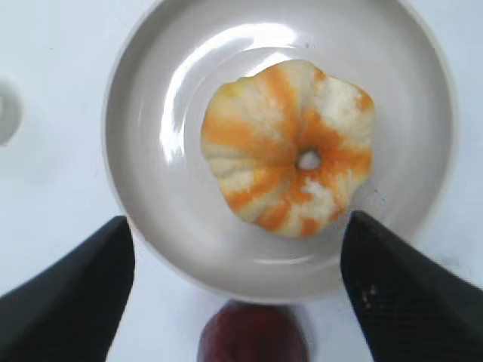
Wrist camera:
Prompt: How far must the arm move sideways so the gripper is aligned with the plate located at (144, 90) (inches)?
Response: Close to 2.6 in to the left.

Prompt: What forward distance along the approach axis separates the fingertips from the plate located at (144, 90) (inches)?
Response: I'd say 6.6 in.

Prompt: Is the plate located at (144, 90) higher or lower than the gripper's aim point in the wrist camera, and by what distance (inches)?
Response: The plate located at (144, 90) is 0.5 in up.

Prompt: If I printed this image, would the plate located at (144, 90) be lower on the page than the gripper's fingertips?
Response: No.

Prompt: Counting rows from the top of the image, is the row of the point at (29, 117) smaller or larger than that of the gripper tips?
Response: The row number is smaller for the point at (29, 117).

